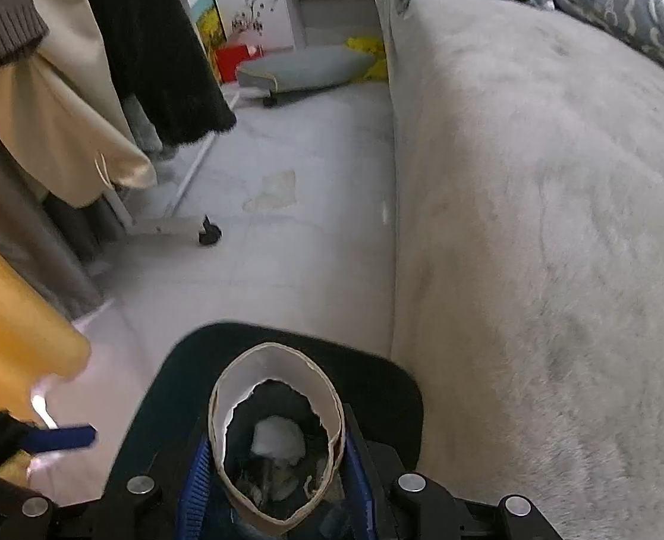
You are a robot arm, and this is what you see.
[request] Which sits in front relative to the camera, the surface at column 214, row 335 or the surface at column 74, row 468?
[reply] surface at column 214, row 335
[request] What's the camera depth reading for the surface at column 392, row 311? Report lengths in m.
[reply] 0.619
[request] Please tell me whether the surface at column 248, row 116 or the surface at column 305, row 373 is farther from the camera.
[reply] surface at column 248, row 116
